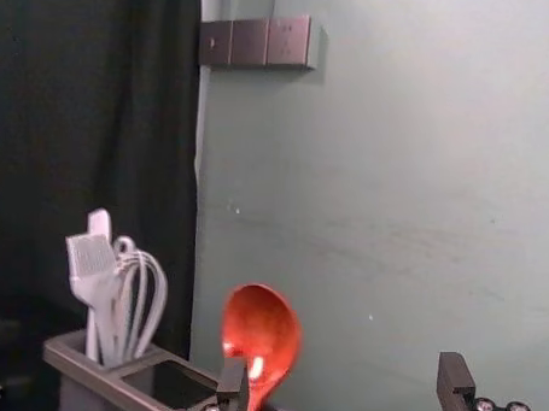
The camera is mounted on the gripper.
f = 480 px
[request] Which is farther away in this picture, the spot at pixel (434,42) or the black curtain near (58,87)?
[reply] the black curtain near (58,87)
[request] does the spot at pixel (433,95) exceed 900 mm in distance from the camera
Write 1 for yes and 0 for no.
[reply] 0
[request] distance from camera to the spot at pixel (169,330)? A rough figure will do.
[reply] 1095 mm
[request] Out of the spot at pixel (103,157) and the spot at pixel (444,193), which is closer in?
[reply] the spot at pixel (444,193)
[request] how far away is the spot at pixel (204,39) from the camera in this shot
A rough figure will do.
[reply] 979 mm
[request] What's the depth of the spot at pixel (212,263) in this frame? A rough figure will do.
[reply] 1056 mm
